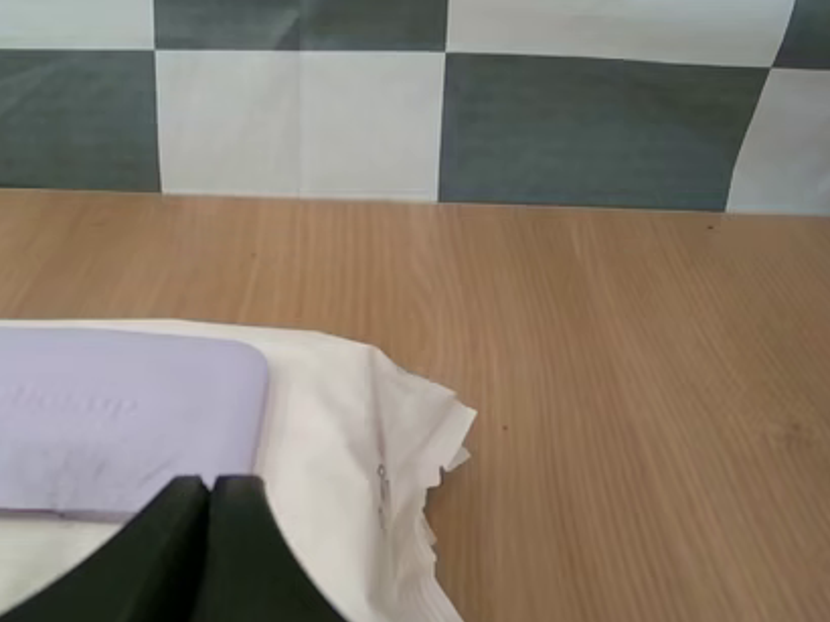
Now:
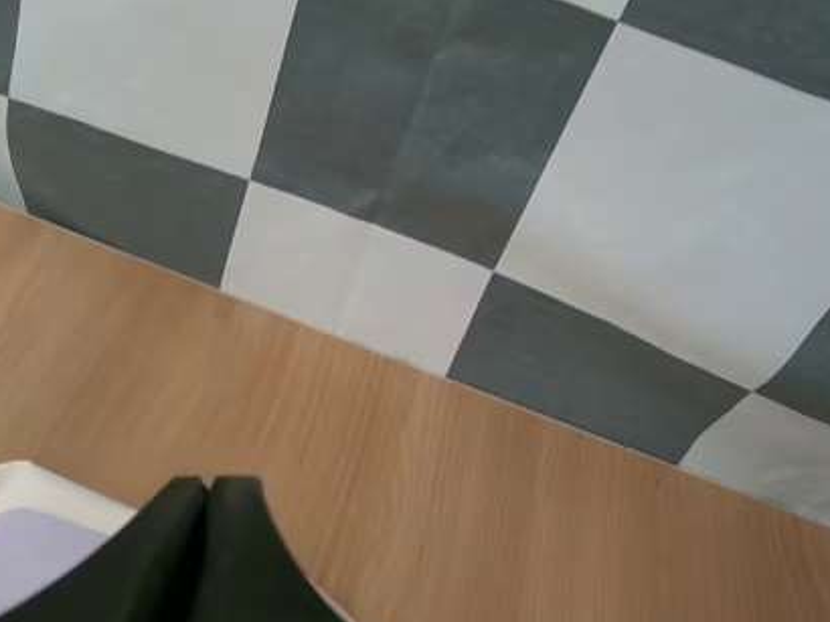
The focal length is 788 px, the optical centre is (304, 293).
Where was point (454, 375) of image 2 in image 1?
[446, 197]
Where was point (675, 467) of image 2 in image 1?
[723, 212]
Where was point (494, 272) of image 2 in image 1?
[447, 53]
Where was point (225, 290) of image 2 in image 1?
[168, 191]
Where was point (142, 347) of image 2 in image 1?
[86, 256]
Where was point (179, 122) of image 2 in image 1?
[60, 10]
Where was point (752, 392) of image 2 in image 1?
[770, 68]
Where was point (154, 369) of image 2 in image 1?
[105, 270]
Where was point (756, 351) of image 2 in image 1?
[757, 12]
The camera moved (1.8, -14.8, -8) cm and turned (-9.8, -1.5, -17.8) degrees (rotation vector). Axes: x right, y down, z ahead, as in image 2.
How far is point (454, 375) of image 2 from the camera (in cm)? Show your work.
Same point in image 1: (446, 197)
Lens distortion: small
Without the rotation = (446, 197) rotated by (9.8, 1.5, 17.8) degrees = (517, 111)
Shift in y = 111 - 375 = -264 px
Pixels from centre = 111 - 293 = -182 px
Depth = (focal length * move down - pixels from centre * move ahead) / shift = (788 * (-14.8) - (-182) * (-8)) / (-264) = (-11662.4 - 1456) / (-264) = -13118.4 / (-264) = 49.7 cm
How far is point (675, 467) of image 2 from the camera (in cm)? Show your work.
Same point in image 1: (723, 212)
Lens distortion: small
Without the rotation = (723, 212) rotated by (9.8, 1.5, 17.8) degrees = (784, 214)
Shift in y = 214 - 467 = -253 px
Pixels from centre = 214 - 293 = -79 px
Depth = (focal length * move down - pixels from centre * move ahead) / shift = (788 * (-14.8) - (-79) * (-8)) / (-253) = (-11662.4 - 632) / (-253) = -12294.4 / (-253) = 48.6 cm
